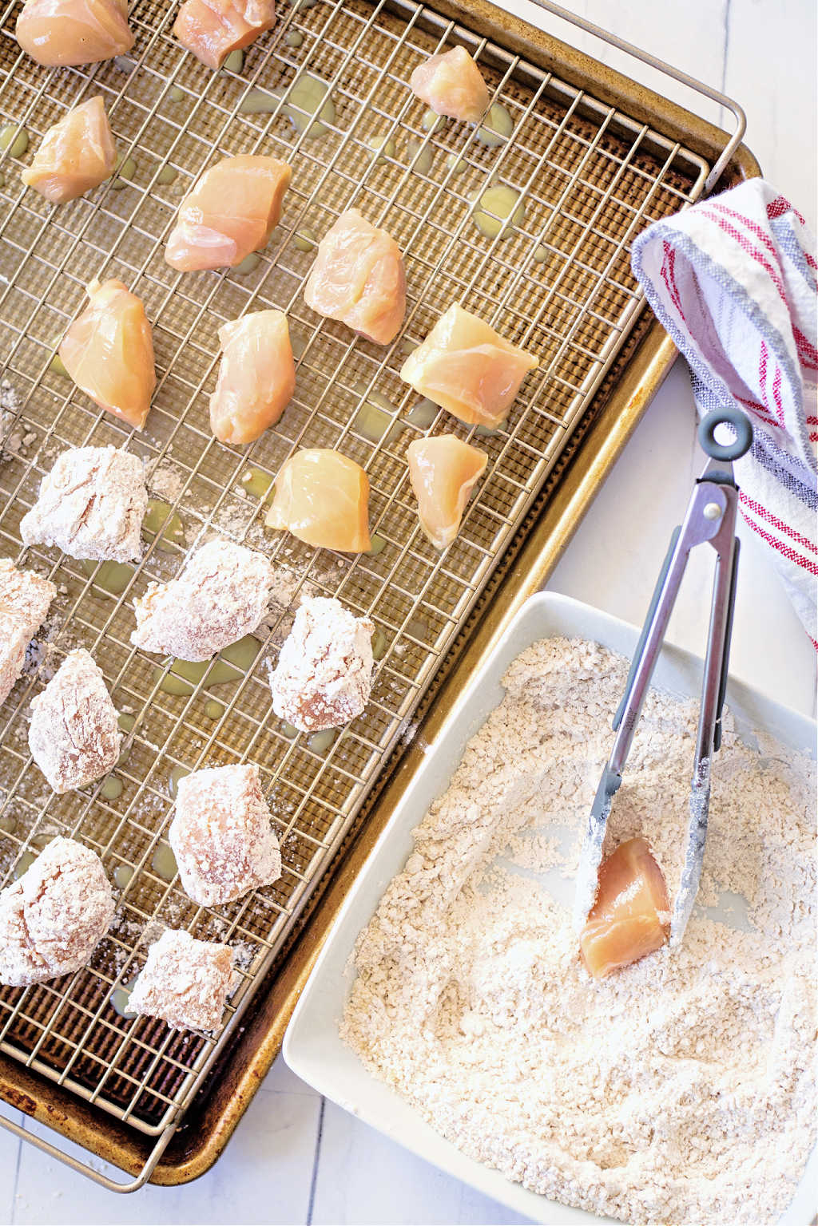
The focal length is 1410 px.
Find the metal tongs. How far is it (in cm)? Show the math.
Location: (684, 537)
Edge pixels: (581, 927), (728, 409)
Apparent size = sqrt((728 - 581)^2 + (927 - 409)^2) = 538 px
Physical size ≈ 20.5 cm
Depth = focal length * physical size / apparent size = 1410 * 20.5 / 538 = 53.7 cm
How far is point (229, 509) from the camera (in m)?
0.614
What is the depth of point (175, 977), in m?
0.582
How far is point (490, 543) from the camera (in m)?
0.610
